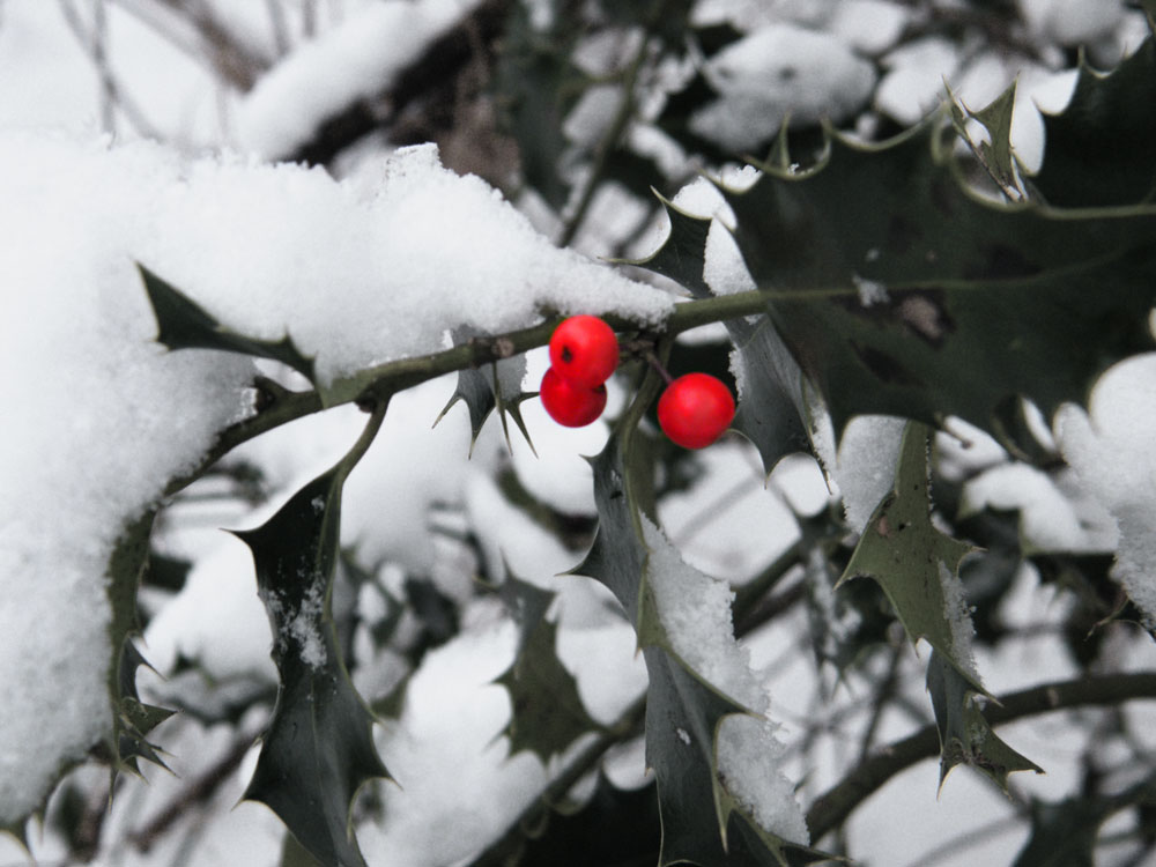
The dark green holly leaf located at (918, 560) has a depth from the camera of 159 millimetres.
The overall length of the holly berry cluster works out to 21 millimetres.
